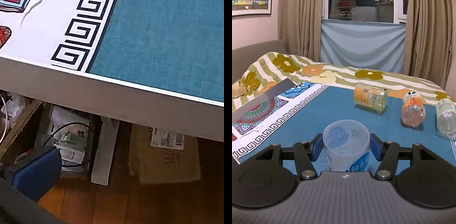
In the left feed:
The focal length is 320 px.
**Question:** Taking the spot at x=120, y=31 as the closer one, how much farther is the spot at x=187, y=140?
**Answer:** approximately 0.452 meters

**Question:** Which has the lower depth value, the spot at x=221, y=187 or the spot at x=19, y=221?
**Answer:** the spot at x=19, y=221

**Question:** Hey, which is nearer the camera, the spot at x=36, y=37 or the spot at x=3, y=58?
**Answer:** the spot at x=3, y=58

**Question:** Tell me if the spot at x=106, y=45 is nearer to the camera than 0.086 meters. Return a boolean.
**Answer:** false

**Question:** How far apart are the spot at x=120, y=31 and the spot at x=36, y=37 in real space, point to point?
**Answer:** approximately 0.061 meters

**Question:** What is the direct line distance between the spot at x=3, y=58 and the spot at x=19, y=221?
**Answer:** approximately 0.121 meters

